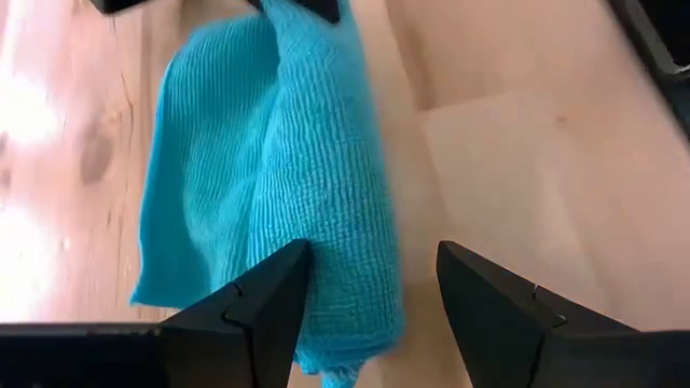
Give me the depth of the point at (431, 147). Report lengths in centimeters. 15.1 cm
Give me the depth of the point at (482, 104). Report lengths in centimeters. 15.4 cm
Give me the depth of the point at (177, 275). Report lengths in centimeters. 13.6 cm
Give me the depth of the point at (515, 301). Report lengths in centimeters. 6.8 cm
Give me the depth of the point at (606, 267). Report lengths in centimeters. 12.6 cm
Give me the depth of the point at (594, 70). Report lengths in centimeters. 15.2 cm
